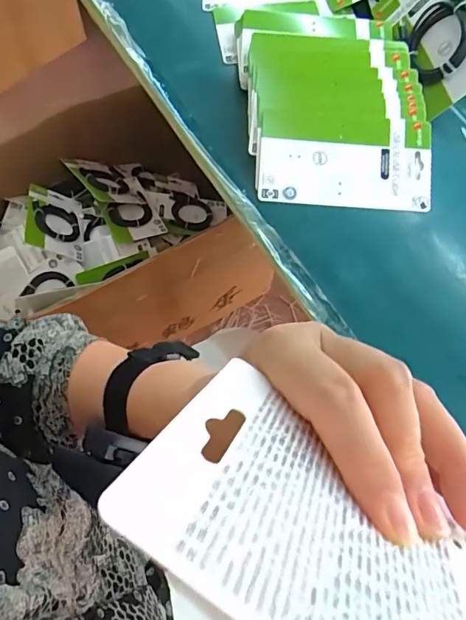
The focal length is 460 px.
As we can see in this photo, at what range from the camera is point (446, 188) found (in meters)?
0.502

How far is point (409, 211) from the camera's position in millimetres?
484

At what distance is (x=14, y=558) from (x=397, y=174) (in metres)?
0.469

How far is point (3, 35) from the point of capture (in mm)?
1368

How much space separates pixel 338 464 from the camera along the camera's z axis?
143mm

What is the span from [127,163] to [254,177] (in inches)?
25.45

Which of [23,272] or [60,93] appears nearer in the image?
[23,272]

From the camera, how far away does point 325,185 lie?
1.600 feet

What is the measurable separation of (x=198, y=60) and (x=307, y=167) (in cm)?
20.0

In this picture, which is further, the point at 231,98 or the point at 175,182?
the point at 175,182

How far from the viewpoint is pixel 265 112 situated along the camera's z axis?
0.499 metres

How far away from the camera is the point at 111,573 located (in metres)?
0.322

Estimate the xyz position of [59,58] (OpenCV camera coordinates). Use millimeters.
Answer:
(-566, -820, 1499)

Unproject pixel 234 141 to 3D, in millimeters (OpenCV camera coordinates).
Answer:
(1, -186, 508)

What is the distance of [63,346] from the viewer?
1.024 ft

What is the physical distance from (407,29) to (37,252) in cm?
65.5

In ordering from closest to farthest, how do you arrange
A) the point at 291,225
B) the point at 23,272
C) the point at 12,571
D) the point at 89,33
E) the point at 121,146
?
1. the point at 12,571
2. the point at 291,225
3. the point at 23,272
4. the point at 121,146
5. the point at 89,33

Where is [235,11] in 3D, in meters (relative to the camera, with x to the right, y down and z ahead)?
(0.003, -0.395, 0.608)

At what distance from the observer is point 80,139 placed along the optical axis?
2.895 feet

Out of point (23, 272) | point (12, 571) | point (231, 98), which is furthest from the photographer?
point (23, 272)

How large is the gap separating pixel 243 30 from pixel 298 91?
128 millimetres

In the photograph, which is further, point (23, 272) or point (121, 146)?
point (121, 146)

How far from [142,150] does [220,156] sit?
587 mm
